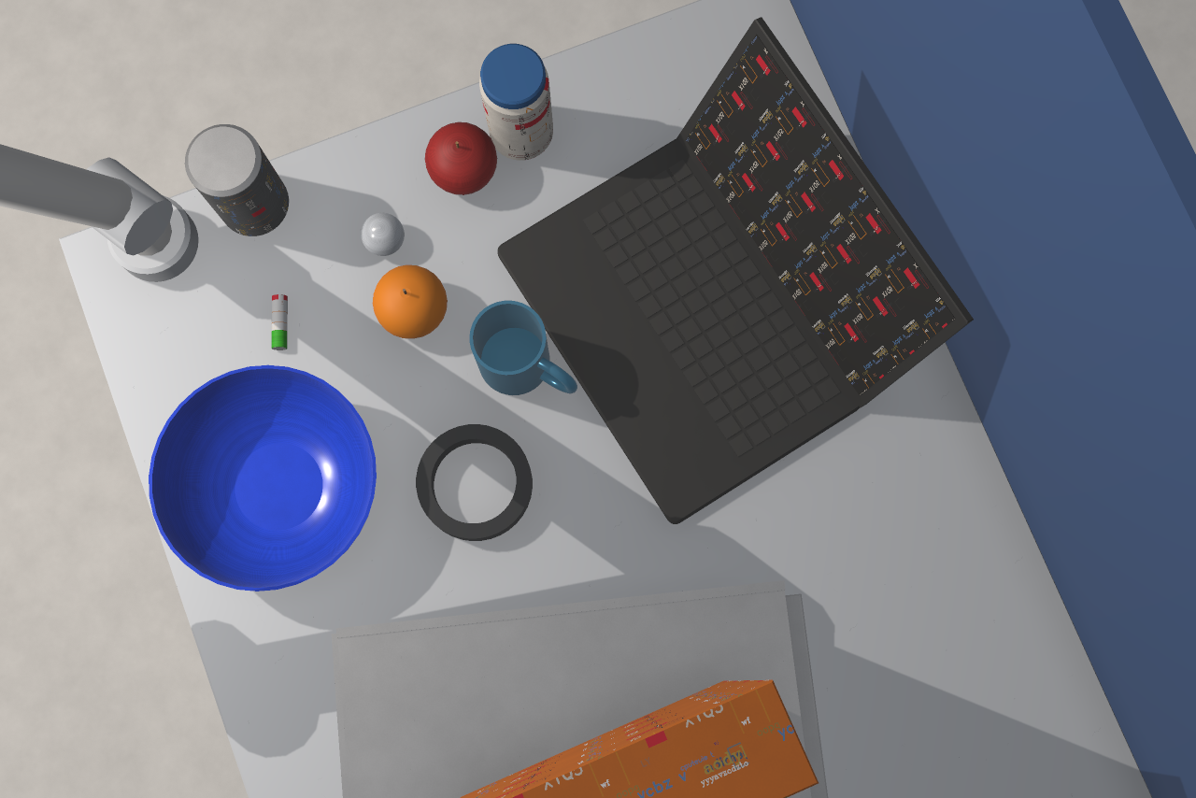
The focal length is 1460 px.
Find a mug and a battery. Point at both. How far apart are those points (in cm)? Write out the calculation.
Mug: at (513, 349), depth ≈ 134.7 cm
Battery: at (279, 322), depth ≈ 134.3 cm
Difference in the image plane ≈ 21.5 cm
Depth difference = 134.7 - 134.3 = 0.4 cm
Distance = √(difference in the image plane² + depth difference²) = √(21.5² + 0.4²) = 21.5 cm
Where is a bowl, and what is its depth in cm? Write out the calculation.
Position in the image: (262, 477)
Edges: (149, 478), (376, 478)
Size in pixels = 376 - 149 = 227 px
True size ≈ 19.5 cm
Distance = focal length · true size / size in pixels = 1460 · 19.5 / 227 = 125.4 cm
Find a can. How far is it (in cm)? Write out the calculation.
Position in the image: (236, 179)
Edges: (209, 203), (266, 157)
Size in pixels = √((266 - 209)² + (203 - 157)²) = 73 px
True size ≈ 6.3 cm
Distance = focal length · true size / size in pixels = 1460 · 6.3 / 73 = 126.0 cm
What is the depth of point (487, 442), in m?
1.320
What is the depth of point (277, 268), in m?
1.367
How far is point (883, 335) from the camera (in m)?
1.255
